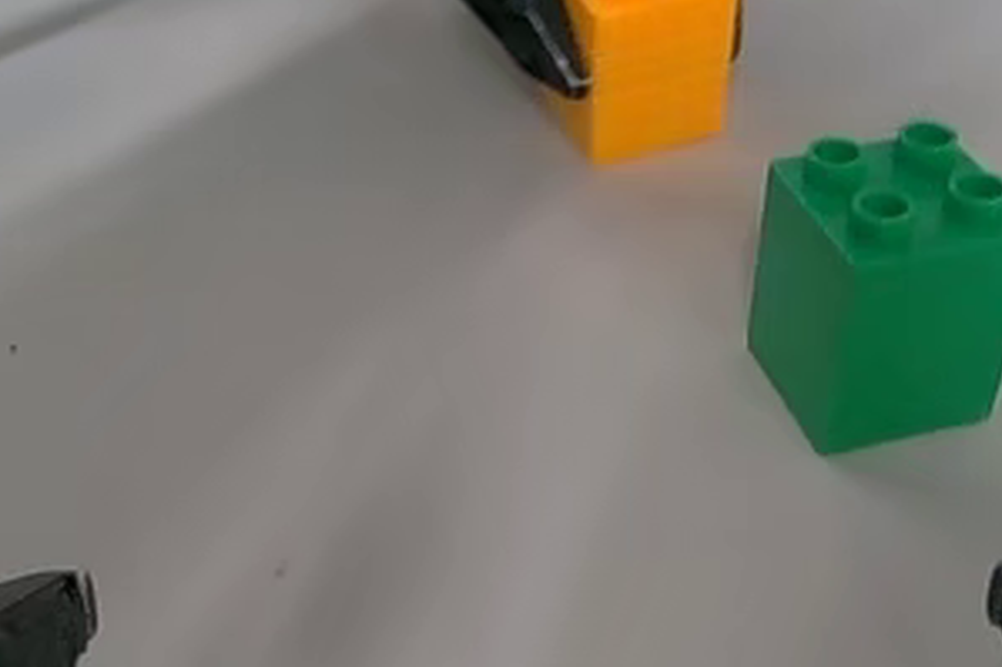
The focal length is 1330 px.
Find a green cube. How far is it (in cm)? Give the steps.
Pixel: (896, 253)
Edge pixels: (876, 440), (914, 124)
Apparent size = √((914 − 876)² + (440 − 124)²) = 318 px
Physical size ≈ 5.0 cm
Depth = focal length × physical size / apparent size = 1330 × 5.0 / 318 = 20.9 cm
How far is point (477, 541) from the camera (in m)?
0.207
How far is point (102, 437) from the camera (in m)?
0.231
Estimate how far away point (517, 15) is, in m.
0.270
